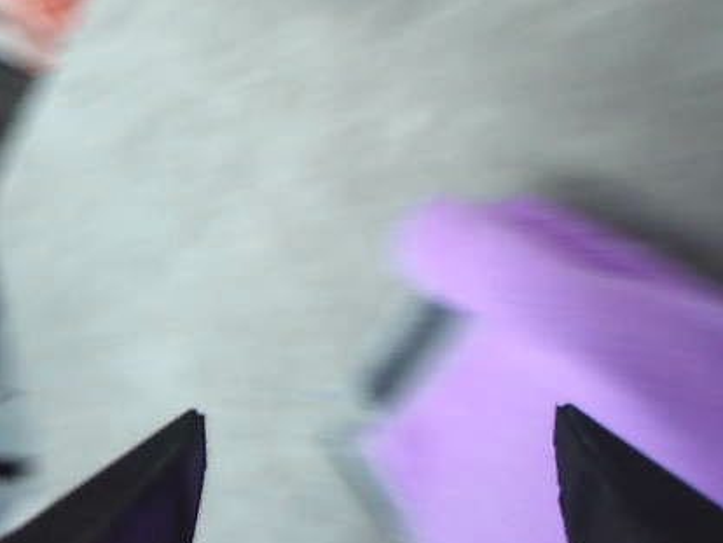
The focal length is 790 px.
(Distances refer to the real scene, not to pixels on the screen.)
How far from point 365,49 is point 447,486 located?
0.196 m

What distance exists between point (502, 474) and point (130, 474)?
0.476 ft

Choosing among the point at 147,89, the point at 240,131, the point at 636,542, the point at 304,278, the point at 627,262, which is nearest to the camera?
the point at 636,542

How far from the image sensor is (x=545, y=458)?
21.7 centimetres

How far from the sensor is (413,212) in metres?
0.295

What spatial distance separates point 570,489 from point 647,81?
15.9 centimetres

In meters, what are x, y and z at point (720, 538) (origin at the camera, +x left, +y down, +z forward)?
(-0.038, 0.028, 0.085)

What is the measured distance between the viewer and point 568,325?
21.3 centimetres

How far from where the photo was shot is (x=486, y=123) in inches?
10.98

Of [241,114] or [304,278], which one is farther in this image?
[241,114]

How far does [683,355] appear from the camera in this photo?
186 mm

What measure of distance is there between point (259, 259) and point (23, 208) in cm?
34.7

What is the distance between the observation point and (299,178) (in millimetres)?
356

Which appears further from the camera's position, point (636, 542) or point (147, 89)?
point (147, 89)

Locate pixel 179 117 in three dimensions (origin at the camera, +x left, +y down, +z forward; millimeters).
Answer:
(108, -91, 466)

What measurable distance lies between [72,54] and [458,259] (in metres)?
0.508

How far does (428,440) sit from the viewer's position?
0.240 meters

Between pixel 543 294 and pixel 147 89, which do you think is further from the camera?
pixel 147 89

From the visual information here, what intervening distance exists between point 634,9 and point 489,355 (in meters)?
0.117

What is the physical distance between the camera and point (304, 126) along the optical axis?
14.36 inches

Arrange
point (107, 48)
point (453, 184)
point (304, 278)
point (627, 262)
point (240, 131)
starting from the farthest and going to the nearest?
point (107, 48)
point (240, 131)
point (304, 278)
point (453, 184)
point (627, 262)

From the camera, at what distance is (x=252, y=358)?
34.7 centimetres

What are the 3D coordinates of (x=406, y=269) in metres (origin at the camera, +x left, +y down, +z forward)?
(-0.016, -0.001, 0.290)
